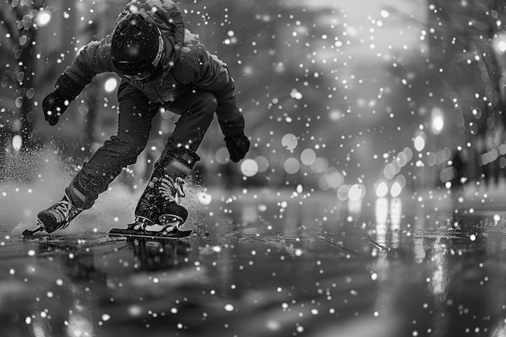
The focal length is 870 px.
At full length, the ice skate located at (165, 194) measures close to 0.34 meters.
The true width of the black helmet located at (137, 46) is 0.23 meters.
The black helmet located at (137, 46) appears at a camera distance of 3.00 meters.
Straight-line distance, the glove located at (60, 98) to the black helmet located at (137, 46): 0.58 meters.
